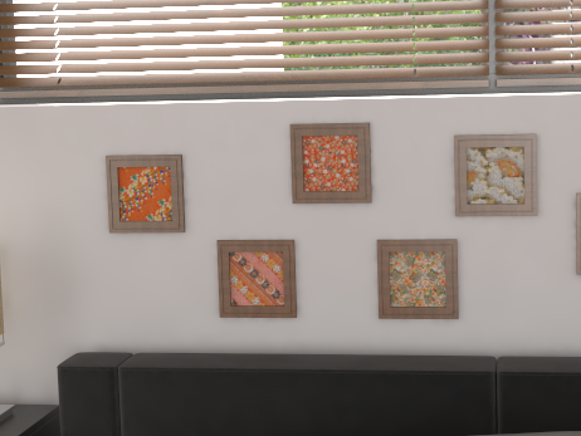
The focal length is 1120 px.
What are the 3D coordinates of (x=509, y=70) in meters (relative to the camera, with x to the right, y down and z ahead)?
(0.59, -0.39, 2.93)

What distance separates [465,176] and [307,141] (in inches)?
15.9

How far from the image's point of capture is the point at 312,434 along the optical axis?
8.83 feet

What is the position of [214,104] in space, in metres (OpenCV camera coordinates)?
(-0.19, -0.29, 2.83)

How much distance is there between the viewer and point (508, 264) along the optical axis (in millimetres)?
2730

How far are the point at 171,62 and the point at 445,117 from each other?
85 centimetres

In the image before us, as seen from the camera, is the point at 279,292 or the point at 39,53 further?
the point at 39,53

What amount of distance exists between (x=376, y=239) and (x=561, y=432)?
769 mm

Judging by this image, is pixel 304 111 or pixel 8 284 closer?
pixel 304 111

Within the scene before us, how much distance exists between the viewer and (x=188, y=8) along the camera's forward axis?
124 inches

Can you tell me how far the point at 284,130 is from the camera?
280cm

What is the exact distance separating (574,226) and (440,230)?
0.33 metres

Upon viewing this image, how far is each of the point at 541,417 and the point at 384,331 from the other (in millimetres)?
457

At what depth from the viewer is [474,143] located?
270cm

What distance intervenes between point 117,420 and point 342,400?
1.86 feet

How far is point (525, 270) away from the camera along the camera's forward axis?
2.72 metres

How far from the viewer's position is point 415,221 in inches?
109

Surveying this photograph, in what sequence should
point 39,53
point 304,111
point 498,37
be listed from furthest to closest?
point 39,53
point 498,37
point 304,111

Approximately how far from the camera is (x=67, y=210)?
2.94m

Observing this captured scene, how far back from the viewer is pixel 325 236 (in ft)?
9.23

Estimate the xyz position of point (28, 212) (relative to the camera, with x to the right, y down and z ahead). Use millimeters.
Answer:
(-682, -15, 2966)

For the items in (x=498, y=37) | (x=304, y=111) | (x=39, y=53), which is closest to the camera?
(x=304, y=111)
